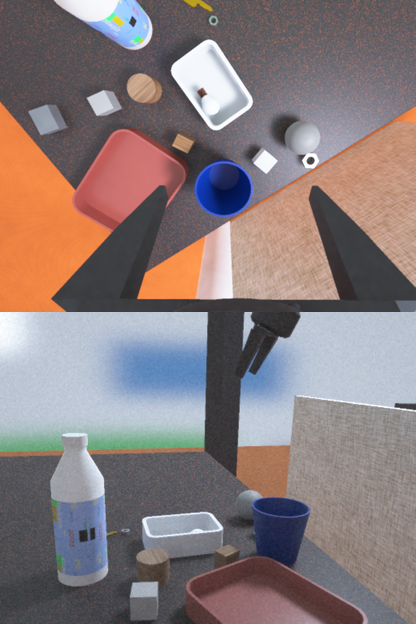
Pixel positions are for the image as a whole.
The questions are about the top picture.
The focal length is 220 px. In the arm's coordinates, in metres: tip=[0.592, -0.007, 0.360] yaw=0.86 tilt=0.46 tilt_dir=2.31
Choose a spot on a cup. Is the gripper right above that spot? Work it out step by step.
Cup: at (224, 188)
Going straight down, the gripper lands at: (229, 139)
Error right in the image ≈ -0.011 m
Error up in the image ≈ -0.091 m
Image right, in the arm's axes = (cos(yaw), sin(yaw)) = (cos(0.86), sin(0.86)) = (0.652, 0.758)
Image up, in the arm's axes = (-sin(yaw), cos(yaw)) = (-0.758, 0.652)
Move = error right × image right + error up × image up = -0.011 × (0.652, 0.758) + (-0.091) × (-0.758, 0.652) = (0.062, -0.068) m
New position = tip + move = (0.592, -0.007) + (0.062, -0.068) = (0.654, -0.075) m
Length of the move = √(0.062² + (-0.068)²) = 0.092 m
Lined up (within 0.02 m)? 0.092 ≥ 0.02, so no
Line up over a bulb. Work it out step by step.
Bulb: at (209, 102)
Going straight down, the gripper lands at: (229, 139)
Error right in the image ≈ -0.034 m
Error up in the image ≈ 0.062 m
Image right, in the arm's axes = (cos(yaw), sin(yaw)) = (cos(0.86), sin(0.86)) = (0.652, 0.758)
Image up, in the arm's axes = (-sin(yaw), cos(yaw)) = (-0.758, 0.652)
Move = error right × image right + error up × image up = -0.034 × (0.652, 0.758) + 0.062 × (-0.758, 0.652) = (-0.069, 0.015) m
New position = tip + move = (0.592, -0.007) + (-0.069, 0.015) = (0.523, 0.008) m
Length of the move = √((-0.069)² + 0.015²) = 0.071 m
Lined up before moving (within 0.02 m)? 0.071 ≥ 0.02, so no
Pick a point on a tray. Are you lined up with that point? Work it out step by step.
Tray: at (213, 82)
Going straight down, the gripper lands at: (229, 139)
Error right in the image ≈ -0.027 m
Error up in the image ≈ 0.097 m
Image right, in the arm's axes = (cos(yaw), sin(yaw)) = (cos(0.86), sin(0.86)) = (0.652, 0.758)
Image up, in the arm's axes = (-sin(yaw), cos(yaw)) = (-0.758, 0.652)
Move = error right × image right + error up × image up = -0.027 × (0.652, 0.758) + 0.097 × (-0.758, 0.652) = (-0.091, 0.043) m
New position = tip + move = (0.592, -0.007) + (-0.091, 0.043) = (0.501, 0.036) m
Length of the move = √((-0.091)² + 0.043²) = 0.101 m
Lined up (within 0.02 m)? 0.101 ≥ 0.02, so no
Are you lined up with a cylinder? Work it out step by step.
Cylinder: at (144, 88)
Going straight down, the gripper lands at: (229, 139)
Error right in the image ≈ -0.131 m
Error up in the image ≈ 0.082 m
Image right, in the arm's axes = (cos(yaw), sin(yaw)) = (cos(0.86), sin(0.86)) = (0.652, 0.758)
Image up, in the arm's axes = (-sin(yaw), cos(yaw)) = (-0.758, 0.652)
Move = error right × image right + error up × image up = -0.131 × (0.652, 0.758) + 0.082 × (-0.758, 0.652) = (-0.148, -0.046) m
New position = tip + move = (0.592, -0.007) + (-0.148, -0.046) = (0.444, -0.053) m
Length of the move = √((-0.148)² + (-0.046)²) = 0.155 m
Lined up (within 0.02 m)? 0.155 ≥ 0.02, so no
